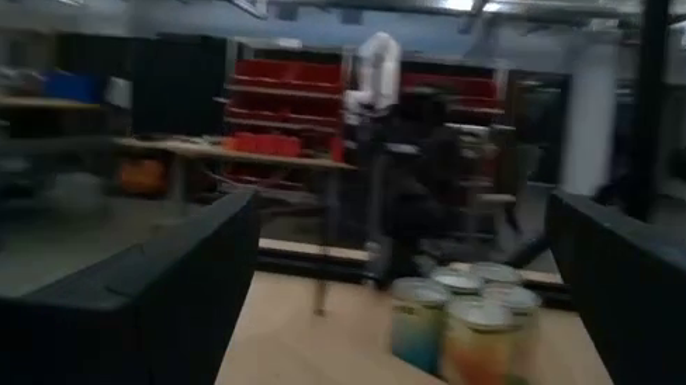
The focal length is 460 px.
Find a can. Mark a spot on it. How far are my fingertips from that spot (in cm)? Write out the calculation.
Where the fingertips would meet: at (414, 215), depth ≈ 11.0 cm
Can: at (421, 295), depth ≈ 50.6 cm
Forward = object depth − fingertip depth = 50.6 − 11.0 = 39.6 cm
Right of the fingertips ≈ 4.4 cm
Down from the fingertips ≈ 15.9 cm
Straight-line distance = √(forward² + right² + down²) = √(39.6² + 4.4² + 15.9²) = 42.9 cm
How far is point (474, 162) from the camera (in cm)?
57.8
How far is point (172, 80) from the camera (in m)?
4.699
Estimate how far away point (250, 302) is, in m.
0.653
